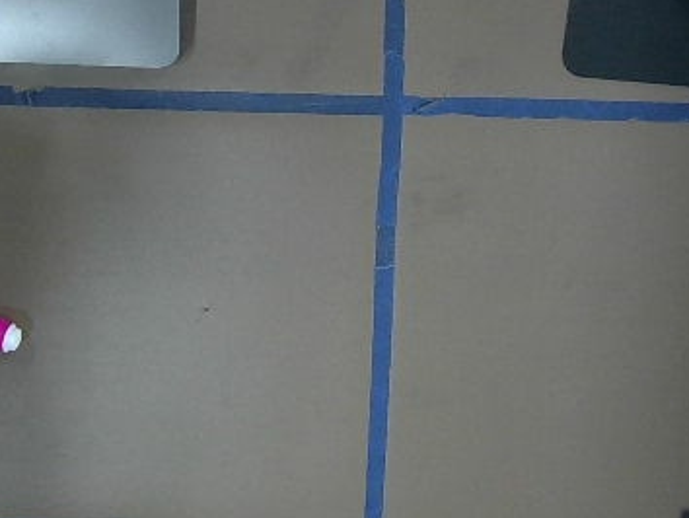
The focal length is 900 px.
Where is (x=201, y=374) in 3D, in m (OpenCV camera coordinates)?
(-0.077, 0.062, 0.486)

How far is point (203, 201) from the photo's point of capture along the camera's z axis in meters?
0.461

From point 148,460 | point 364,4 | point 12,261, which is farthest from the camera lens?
point 148,460

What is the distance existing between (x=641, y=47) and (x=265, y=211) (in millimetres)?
206

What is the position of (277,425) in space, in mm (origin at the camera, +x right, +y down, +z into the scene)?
(-37, 90, 495)

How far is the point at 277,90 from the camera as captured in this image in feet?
1.466

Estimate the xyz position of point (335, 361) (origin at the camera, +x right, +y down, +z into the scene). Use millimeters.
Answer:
(-5, 54, 485)

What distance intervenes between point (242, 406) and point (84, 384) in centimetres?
8.5

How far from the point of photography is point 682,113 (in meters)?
0.454

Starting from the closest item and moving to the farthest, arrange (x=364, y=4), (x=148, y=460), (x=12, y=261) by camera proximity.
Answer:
(x=364, y=4), (x=12, y=261), (x=148, y=460)

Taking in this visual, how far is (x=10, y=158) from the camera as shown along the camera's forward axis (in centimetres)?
45.3

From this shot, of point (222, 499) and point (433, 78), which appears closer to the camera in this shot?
point (433, 78)

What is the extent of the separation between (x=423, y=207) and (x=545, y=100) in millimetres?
82

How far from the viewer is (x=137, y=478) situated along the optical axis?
50.1 cm

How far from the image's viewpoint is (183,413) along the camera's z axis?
0.492 metres

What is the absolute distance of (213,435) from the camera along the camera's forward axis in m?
0.495

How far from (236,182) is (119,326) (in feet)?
0.328

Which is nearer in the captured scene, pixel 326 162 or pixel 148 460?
pixel 326 162

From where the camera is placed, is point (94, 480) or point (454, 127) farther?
point (94, 480)

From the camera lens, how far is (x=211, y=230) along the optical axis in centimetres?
46.5

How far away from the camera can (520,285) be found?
1.562 ft

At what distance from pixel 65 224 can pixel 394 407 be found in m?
0.199

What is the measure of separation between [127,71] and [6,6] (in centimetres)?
6.4
